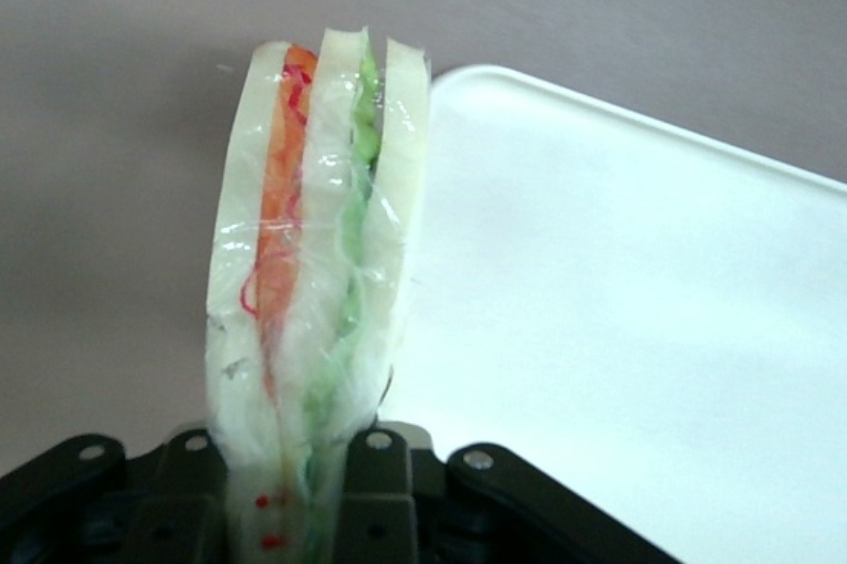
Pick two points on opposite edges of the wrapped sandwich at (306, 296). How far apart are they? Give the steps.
True size ≈ 4.0 cm
Opposite edges: (208, 281), (398, 311)
Apparent size = sqrt((398 - 208)^2 + (311 - 281)^2) = 192 px
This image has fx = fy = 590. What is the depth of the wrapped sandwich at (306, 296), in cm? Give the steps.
Distance from the camera = focal length * true size / apparent size = 590 * 4.0 / 192 = 12.3 cm
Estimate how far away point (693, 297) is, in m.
0.287
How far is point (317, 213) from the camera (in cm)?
12.7
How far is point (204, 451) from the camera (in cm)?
11.5
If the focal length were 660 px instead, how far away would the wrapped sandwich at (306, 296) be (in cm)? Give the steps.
Distance from the camera = focal length * true size / apparent size = 660 * 4.0 / 192 = 13.8 cm
